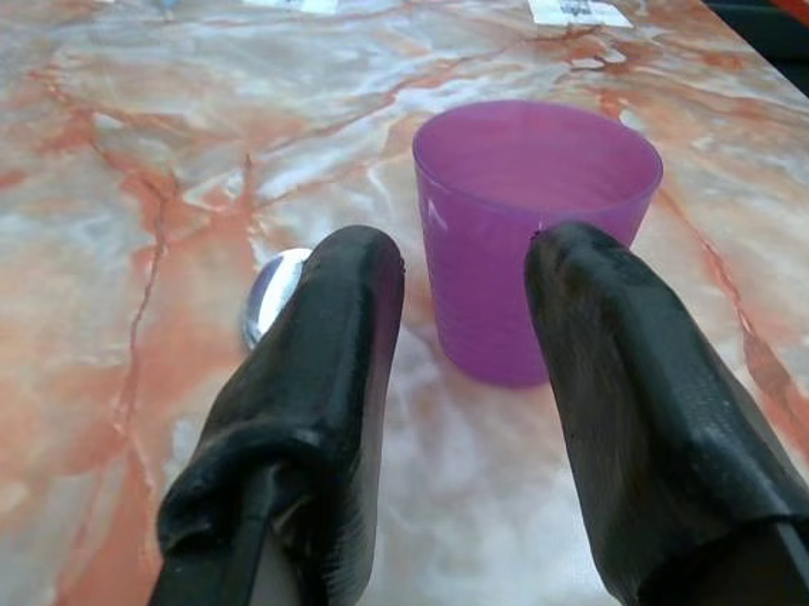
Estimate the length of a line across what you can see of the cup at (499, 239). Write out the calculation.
True size ≈ 9.6 cm
Edge pixels: (447, 355), (561, 105)
Apparent size = √((561 - 447)² + (355 - 105)²) = 275 px
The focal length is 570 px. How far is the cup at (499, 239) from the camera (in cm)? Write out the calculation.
Distance = focal length · true size / apparent size = 570 · 9.6 / 275 = 19.9 cm
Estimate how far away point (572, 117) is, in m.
0.192
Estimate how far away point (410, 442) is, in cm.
19.3
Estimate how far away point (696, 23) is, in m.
0.599
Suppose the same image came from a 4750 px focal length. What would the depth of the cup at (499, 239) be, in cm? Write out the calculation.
Distance = focal length · true size / apparent size = 4750 · 9.6 / 275 = 165.8 cm
